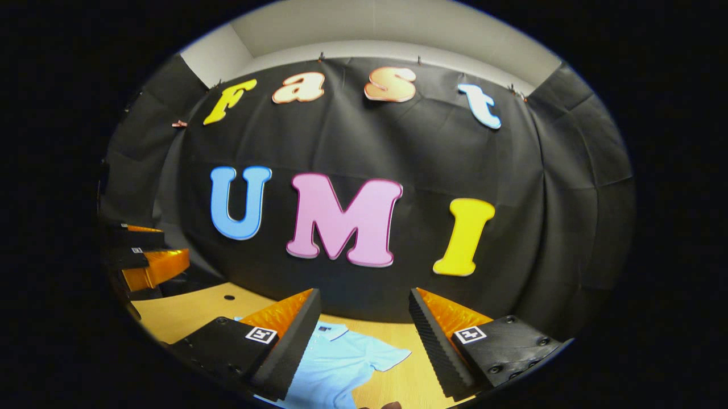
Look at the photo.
<question>How far away does the spot at [243, 310] sit from the point where this was shot, in m? Answer in JSON.</question>
<answer>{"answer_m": 0.496}</answer>
<question>Not the pixel distance, the real one: how far is the spot at [402, 226] from the spot at [264, 140], in m? Answer in JSON.</question>
<answer>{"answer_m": 0.604}</answer>
<question>Determine whether the spot at [288, 246] is positioned at a distance of less than 0.4 m from the camera. Answer in JSON.</question>
<answer>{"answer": false}</answer>
<question>Report the depth value at the spot at [417, 231]. (Unit: m) Answer in JSON.</question>
<answer>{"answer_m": 0.548}</answer>
<question>For this image, determine the depth of the spot at [402, 226]. (Unit: m) Answer in JSON.</question>
<answer>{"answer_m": 0.550}</answer>
<question>What distance separates the spot at [420, 142] from the camera, in m? Answer in JSON.</question>
<answer>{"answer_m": 0.539}</answer>
<question>Is the spot at [264, 140] in excess of 0.77 m from the lens? Answer in JSON.</question>
<answer>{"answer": false}</answer>
